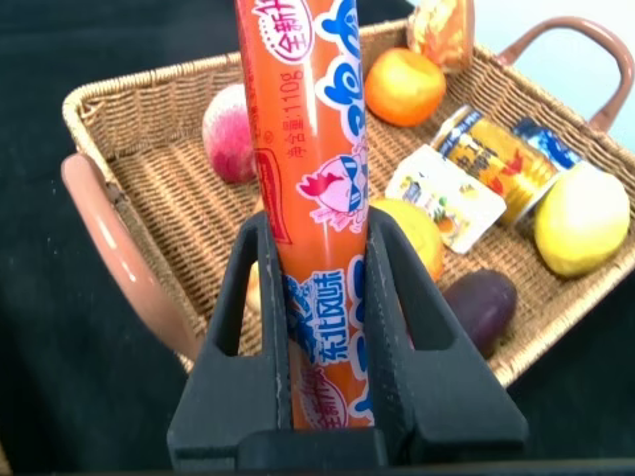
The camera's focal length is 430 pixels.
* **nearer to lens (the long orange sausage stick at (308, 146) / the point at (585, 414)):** long orange sausage stick at (308, 146)
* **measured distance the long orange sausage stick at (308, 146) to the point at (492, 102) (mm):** 416
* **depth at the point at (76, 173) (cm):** 17.4
